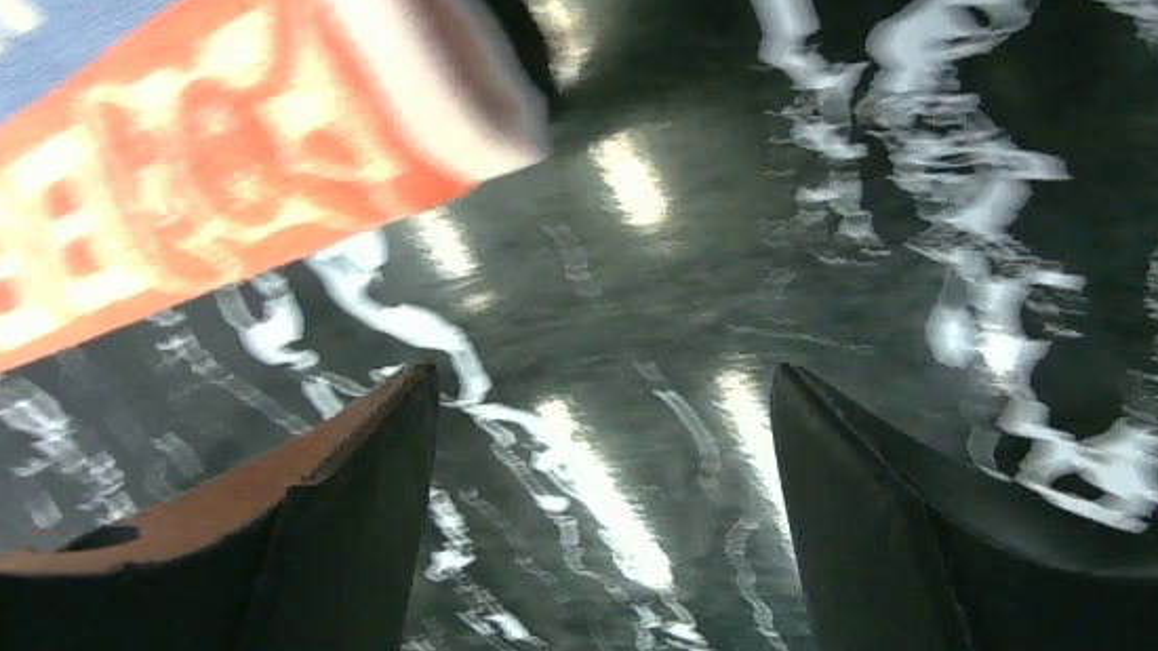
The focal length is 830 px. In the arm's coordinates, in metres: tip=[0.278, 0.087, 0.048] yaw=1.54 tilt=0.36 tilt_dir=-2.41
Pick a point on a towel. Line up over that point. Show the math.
Towel: at (217, 60)
Going straight down, the gripper lands at: (650, 258)
Offset right in the picture ≈ -0.085 m
Offset up in the picture ≈ 0.043 m
Picture right, in the arm's axes = (cos(yaw), sin(yaw)) = (cos(1.54), sin(1.54)) = (0.031, 1.000)
Picture up, in the arm's axes = (-sin(yaw), cos(yaw)) = (-1.000, 0.031)
Move = offset right * picture right + offset up * picture up = -0.085 * (0.031, 1.000) + 0.043 * (-1.000, 0.031) = (-0.046, -0.084) m
Target = tip + move = (0.278, 0.087) + (-0.046, -0.084) = (0.232, 0.003) m
Distance to move = sqrt((-0.046)^2 + (-0.084)^2) = 0.096 m
Lined up to begin with (within 0.02 m)? 0.096 >= 0.02, so no
